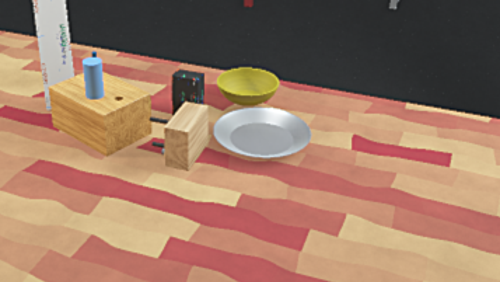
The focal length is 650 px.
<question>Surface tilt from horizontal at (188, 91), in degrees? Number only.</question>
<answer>90</answer>
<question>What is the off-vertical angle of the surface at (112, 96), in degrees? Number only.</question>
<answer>88</answer>
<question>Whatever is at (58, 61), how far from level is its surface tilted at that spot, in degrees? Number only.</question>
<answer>64</answer>
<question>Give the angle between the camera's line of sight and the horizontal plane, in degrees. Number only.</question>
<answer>31</answer>
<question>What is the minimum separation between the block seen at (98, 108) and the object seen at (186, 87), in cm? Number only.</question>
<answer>6.0</answer>
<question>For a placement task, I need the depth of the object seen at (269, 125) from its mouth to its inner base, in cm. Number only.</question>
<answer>1.3</answer>
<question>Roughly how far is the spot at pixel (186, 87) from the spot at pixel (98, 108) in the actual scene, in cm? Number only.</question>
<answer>15.6</answer>
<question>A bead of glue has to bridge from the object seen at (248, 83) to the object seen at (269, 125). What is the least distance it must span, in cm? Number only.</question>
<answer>1.2</answer>
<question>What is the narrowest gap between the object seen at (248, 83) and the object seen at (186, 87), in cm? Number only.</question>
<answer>3.5</answer>
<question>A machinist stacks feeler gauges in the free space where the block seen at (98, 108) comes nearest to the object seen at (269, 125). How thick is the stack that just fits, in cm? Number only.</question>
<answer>9.4</answer>
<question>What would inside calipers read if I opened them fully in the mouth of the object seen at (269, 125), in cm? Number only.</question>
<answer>14.4</answer>
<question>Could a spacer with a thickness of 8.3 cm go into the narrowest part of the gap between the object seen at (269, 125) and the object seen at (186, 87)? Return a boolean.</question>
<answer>false</answer>
